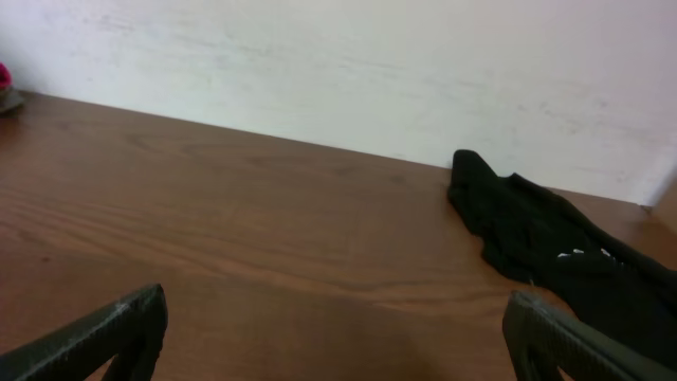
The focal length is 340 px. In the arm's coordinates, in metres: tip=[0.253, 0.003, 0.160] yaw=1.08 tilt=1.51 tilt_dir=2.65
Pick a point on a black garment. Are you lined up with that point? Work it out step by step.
Black garment: at (548, 249)
Where the gripper would land, going straight down: below the image
Error right in the image ≈ 0.264 m
Error up in the image ≈ 0.255 m
Image right, in the arm's axes = (cos(yaw), sin(yaw)) = (cos(1.08), sin(1.08)) = (0.471, 0.882)
Image up, in the arm's axes = (-sin(yaw), cos(yaw)) = (-0.882, 0.471)
Move = error right × image right + error up × image up = 0.264 × (0.471, 0.882) + 0.255 × (-0.882, 0.471) = (-0.101, 0.353) m
Goal = tip + move = (0.253, 0.003) + (-0.101, 0.353) = (0.152, 0.356) m
Length of the move = √((-0.101)² + 0.353²) = 0.367 m
Lined up (within 0.02 m)? 0.367 ≥ 0.02, so no
